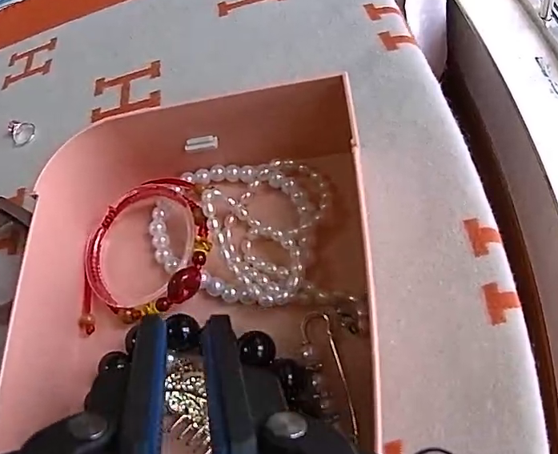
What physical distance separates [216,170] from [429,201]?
9.6 centimetres

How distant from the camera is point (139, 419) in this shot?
0.260 ft

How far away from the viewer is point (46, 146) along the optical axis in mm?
271

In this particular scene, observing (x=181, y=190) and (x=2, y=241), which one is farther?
(x=2, y=241)

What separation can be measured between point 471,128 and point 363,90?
0.762m

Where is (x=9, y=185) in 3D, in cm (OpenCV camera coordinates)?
(-16.1, -2.4, 26.2)

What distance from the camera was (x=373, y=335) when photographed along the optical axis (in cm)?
13.4

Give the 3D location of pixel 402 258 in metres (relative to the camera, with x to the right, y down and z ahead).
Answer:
(0.050, 0.013, 0.193)

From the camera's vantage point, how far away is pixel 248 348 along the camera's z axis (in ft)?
0.566

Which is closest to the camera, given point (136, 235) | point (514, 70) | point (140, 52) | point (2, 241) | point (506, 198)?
point (136, 235)

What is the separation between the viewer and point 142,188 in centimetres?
22.2

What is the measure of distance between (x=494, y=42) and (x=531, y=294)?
39.9 centimetres

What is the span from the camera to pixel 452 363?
169 mm

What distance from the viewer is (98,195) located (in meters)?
0.216

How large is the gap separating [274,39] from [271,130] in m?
0.096

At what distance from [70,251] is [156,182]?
5.2 centimetres

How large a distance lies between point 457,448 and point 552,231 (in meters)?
0.543

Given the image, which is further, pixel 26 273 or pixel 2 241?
pixel 2 241

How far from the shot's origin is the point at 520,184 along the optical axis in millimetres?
698

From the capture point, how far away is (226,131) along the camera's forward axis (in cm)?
20.5

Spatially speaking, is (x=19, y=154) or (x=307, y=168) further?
(x=19, y=154)

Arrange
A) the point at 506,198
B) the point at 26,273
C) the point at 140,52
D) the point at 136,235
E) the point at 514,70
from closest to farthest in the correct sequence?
1. the point at 26,273
2. the point at 136,235
3. the point at 140,52
4. the point at 514,70
5. the point at 506,198

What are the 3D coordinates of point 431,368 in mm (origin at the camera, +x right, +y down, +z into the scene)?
(58, 52, 170)
